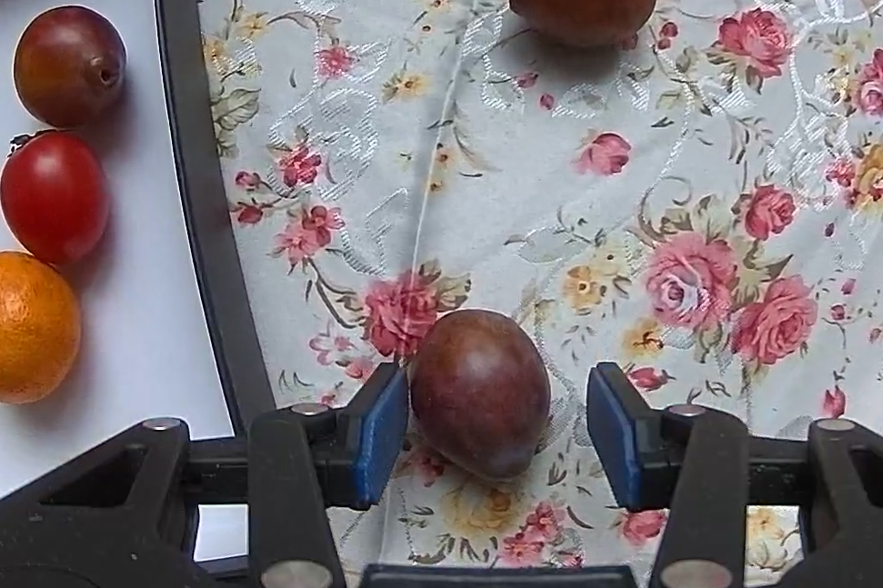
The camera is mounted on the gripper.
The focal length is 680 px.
distance from camera to the brown fruit @ column 480, row 376?
0.151 m

Find the distance between the red cherry tomato @ column 50, row 188 and the camera.
0.151 m

Would the brown fruit @ column 480, row 376 make it through a 0.05 m-wide passage? Yes or no?
yes

Distance between the brown fruit @ column 480, row 376 and the red cherry tomato @ column 50, row 188 please
0.122 m

